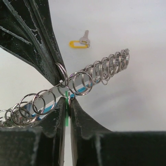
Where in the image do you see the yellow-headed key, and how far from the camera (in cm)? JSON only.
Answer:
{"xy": [77, 43], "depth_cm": 38.2}

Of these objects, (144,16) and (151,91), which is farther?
(144,16)

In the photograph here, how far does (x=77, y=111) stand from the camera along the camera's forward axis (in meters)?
0.104

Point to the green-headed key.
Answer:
(66, 117)

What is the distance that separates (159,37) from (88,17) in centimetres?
21.8

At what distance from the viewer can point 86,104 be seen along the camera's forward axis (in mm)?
317

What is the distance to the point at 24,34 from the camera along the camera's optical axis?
0.390 feet

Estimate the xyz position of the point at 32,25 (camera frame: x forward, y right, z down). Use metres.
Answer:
(0.108, -0.038, -0.043)

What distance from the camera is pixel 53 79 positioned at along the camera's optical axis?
123 millimetres

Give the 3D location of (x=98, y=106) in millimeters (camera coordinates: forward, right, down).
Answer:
(322, 33, 51)

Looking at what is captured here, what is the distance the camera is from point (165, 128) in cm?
33.7

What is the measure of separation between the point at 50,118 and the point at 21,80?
244 mm

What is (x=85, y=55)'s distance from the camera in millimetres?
372

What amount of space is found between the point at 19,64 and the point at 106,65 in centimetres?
23.6

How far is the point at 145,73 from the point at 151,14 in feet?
0.768

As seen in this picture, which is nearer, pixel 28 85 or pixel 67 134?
pixel 67 134

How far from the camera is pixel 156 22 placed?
1.592 ft

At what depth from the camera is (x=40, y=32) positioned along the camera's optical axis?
0.369 ft

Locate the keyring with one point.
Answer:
(44, 104)

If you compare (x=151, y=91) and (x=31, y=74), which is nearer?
(x=31, y=74)
